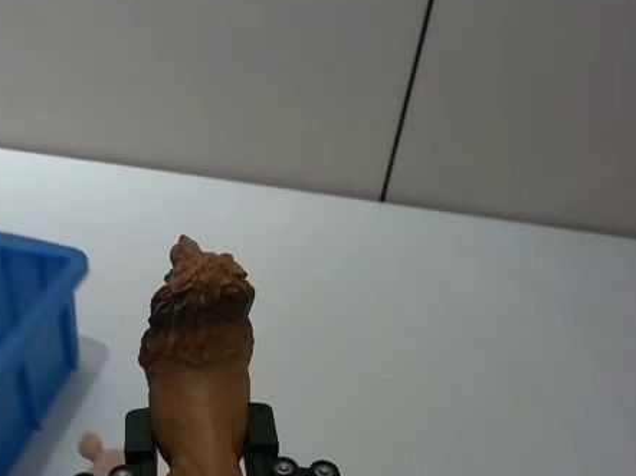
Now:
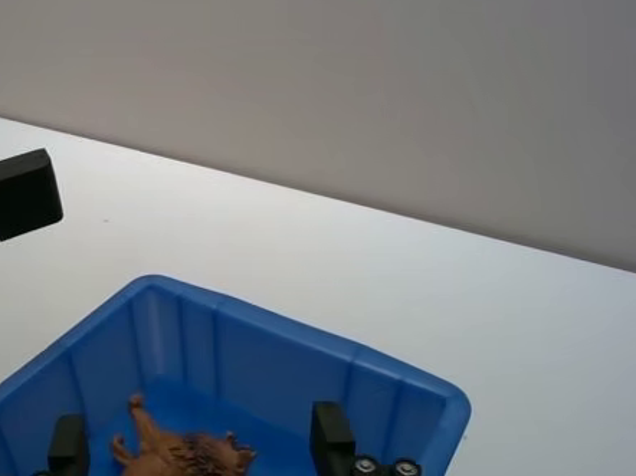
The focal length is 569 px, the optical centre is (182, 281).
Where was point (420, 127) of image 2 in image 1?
[97, 83]
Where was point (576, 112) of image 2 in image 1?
[201, 62]
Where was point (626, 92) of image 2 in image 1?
[228, 44]
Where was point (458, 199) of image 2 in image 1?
[138, 142]
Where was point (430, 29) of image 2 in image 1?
out of view
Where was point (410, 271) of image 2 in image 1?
[100, 201]
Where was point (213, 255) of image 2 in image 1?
out of view
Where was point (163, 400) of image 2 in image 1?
out of view
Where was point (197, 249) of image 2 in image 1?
out of view
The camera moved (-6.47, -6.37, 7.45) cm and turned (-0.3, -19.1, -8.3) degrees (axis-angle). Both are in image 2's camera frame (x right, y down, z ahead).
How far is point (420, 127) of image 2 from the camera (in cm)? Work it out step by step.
Match in image 1: (97, 83)
Lens distortion: small
With the camera's turn undone = (97, 83) rotated by (0.3, 19.1, 8.3) degrees = (318, 80)
Shift in x = 318 - 420 = -102 px
Pixels from centre = 318 - 182 = 136 px
Depth = (focal length × move right - pixels from centre × move ahead) / shift = (569 × (-6.47) - 136 × 7.45) / (-102) = (-3681.43 - 1013.2) / (-102) = -4694.63 / (-102) = 46.0 cm
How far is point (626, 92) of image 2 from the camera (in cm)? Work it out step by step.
Match in image 1: (228, 44)
Lens distortion: small
With the camera's turn undone = (228, 44) rotated by (0.3, 19.1, 8.3) degrees = (471, 41)
Shift in x = 471 - 626 = -155 px
Pixels from centre = 471 - 182 = 289 px
Depth = (focal length × move right - pixels from centre × move ahead) / shift = (569 × (-6.47) - 289 × 7.45) / (-155) = (-3681.43 - 2153.05) / (-155) = -5834.48 / (-155) = 37.6 cm
